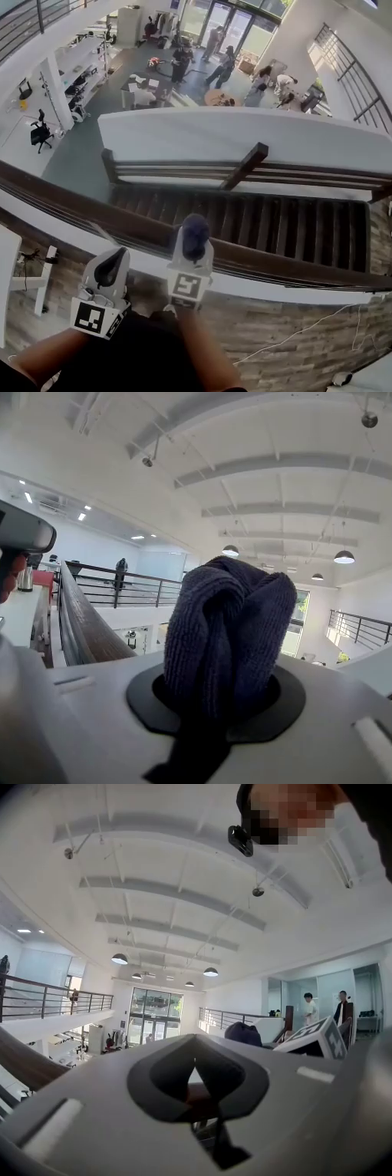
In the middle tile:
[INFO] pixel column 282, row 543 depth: 352 cm
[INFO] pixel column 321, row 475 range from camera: 108 cm
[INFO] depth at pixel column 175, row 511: 292 cm
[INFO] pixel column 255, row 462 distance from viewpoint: 146 cm
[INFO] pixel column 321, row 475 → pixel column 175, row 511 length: 302 cm
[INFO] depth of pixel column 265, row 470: 144 cm
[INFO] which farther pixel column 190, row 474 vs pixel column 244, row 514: pixel column 244, row 514
